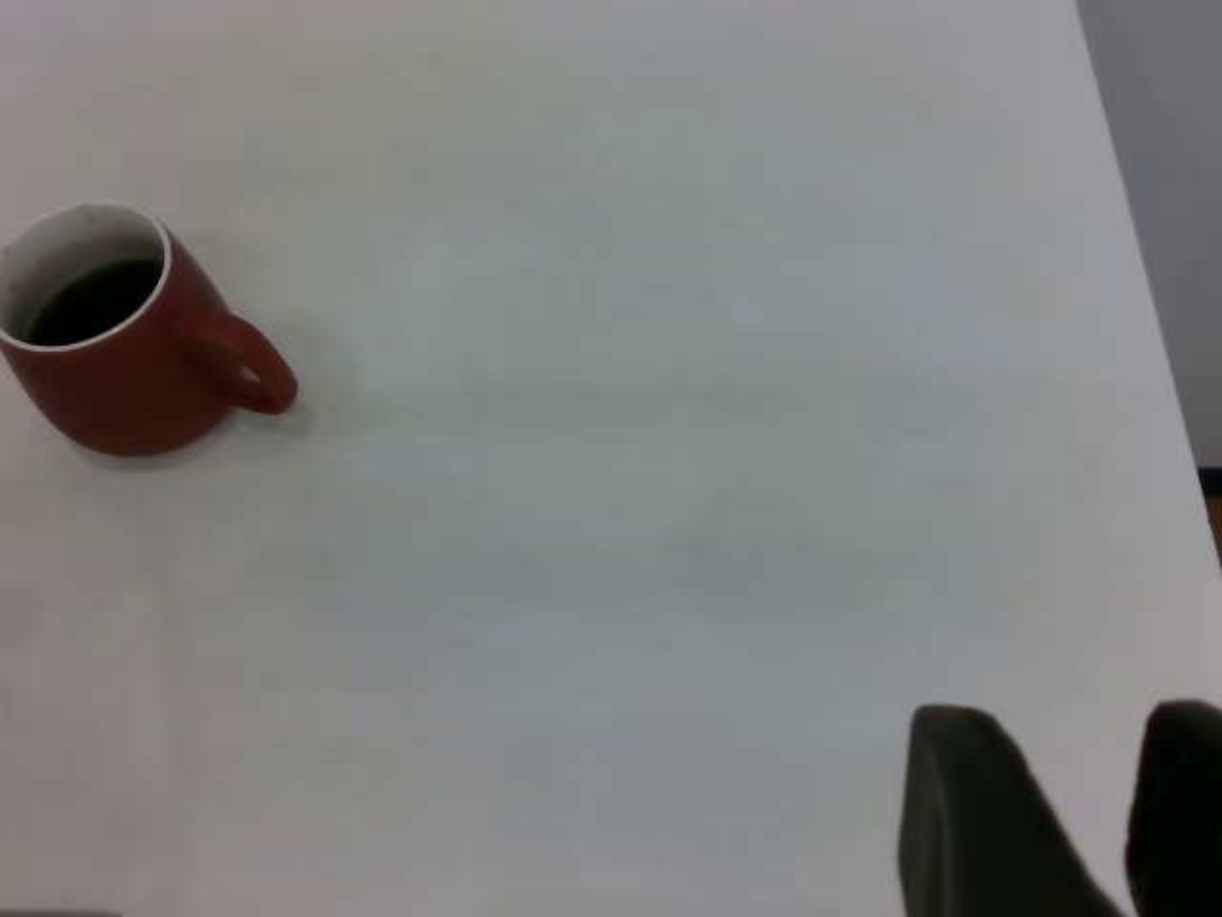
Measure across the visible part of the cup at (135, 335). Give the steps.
Physical size ~ 10.0 cm
Opposite edges: (45, 417), (205, 274)
Size in the image = sqrt((205 - 45)**2 + (417 - 274)**2) = 215 px
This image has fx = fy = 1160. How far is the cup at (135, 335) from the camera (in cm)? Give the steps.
Distance = focal length * physical size / size in the image = 1160 * 10.0 / 215 = 54.0 cm
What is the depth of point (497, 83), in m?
0.67
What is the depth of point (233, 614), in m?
0.51
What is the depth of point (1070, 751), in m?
0.47
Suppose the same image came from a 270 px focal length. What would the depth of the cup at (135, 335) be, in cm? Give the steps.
Distance = focal length * physical size / size in the image = 270 * 10.0 / 215 = 12.6 cm
